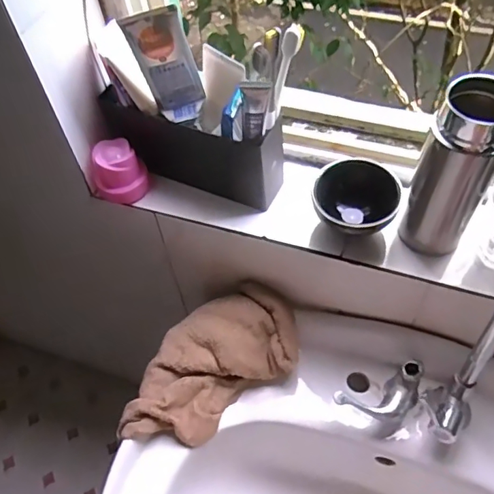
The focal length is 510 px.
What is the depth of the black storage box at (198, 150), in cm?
55.8
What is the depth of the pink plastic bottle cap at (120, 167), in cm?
56.3
